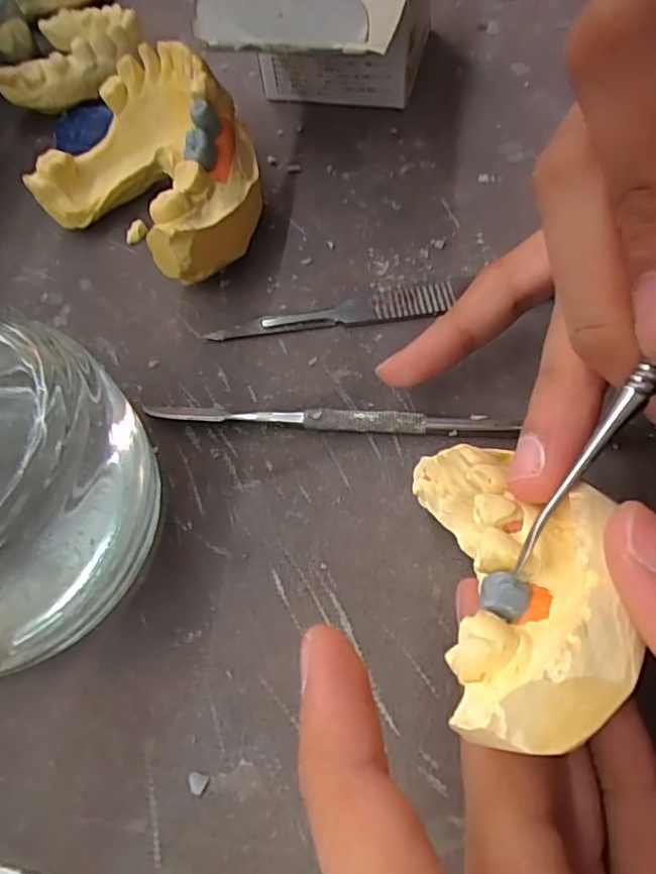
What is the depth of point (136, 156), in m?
0.157
